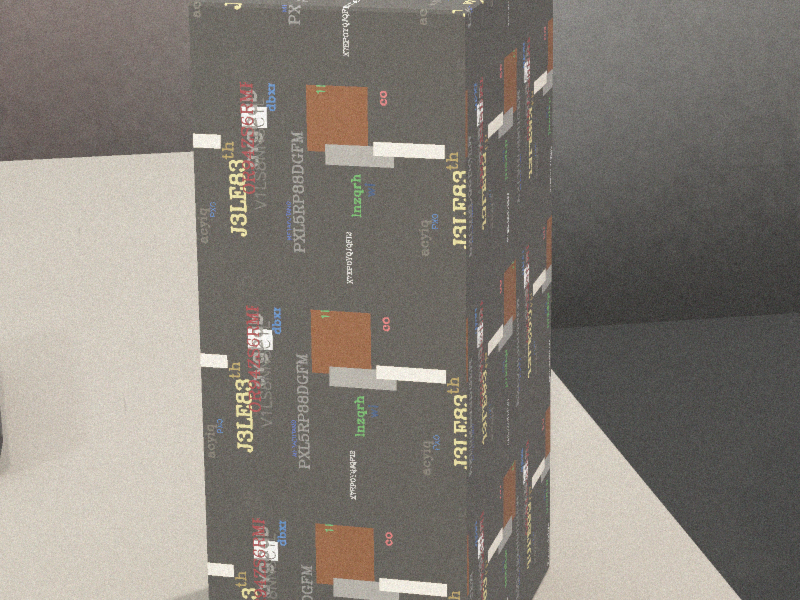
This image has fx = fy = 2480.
How far away does point (439, 486) sit from the point where this was shot?
~57.9 cm.
What's the camera's distance to point (389, 44)?
~55.3 cm.
What's the distance to point (559, 232) from the camera position?
~364.1 cm.
From this vantage point, how far off is point (351, 19)?
~55.3 cm.
Depth estimate for point (362, 101), please.
~55.8 cm.
Along the viewing direction, how far away is point (587, 316)?
~368.5 cm.
What's the depth of point (338, 459) in this frame?
~58.3 cm.
how far away is point (338, 459) from point (389, 44)
~10.0 cm.
